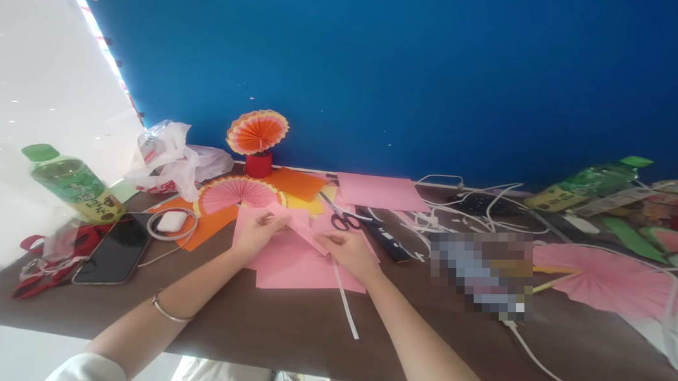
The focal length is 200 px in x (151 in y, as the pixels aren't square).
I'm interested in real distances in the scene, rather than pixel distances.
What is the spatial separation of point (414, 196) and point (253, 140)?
45.2 centimetres

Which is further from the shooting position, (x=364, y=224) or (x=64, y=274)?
(x=364, y=224)

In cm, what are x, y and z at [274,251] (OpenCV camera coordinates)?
(-11.5, 14.6, 36.9)

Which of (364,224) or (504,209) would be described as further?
(504,209)

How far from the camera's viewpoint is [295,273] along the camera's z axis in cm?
35.6

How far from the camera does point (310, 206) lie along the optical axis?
1.590ft

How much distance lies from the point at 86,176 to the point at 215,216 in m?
0.230

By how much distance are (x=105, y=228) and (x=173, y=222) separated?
118 mm

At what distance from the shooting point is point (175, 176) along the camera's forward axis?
33.2 centimetres

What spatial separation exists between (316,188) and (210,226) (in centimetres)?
28.0

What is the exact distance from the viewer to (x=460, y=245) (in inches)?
20.53

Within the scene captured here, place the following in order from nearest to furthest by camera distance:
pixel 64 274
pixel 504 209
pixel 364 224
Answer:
pixel 64 274 < pixel 364 224 < pixel 504 209

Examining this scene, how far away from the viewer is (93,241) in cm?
26.0

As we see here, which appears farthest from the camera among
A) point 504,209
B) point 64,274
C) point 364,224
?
point 504,209

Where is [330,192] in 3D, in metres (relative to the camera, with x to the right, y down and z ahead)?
(-0.024, 0.005, 0.544)

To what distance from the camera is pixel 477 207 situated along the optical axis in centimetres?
64.9

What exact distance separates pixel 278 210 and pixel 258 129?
215mm

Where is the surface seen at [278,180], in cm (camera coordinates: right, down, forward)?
(-15.3, -3.1, 51.3)

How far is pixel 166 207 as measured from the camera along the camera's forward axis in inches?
13.96

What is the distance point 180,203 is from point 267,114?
314 mm

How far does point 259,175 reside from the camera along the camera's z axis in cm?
50.0

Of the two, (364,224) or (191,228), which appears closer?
(191,228)

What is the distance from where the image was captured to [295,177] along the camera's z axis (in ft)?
1.794
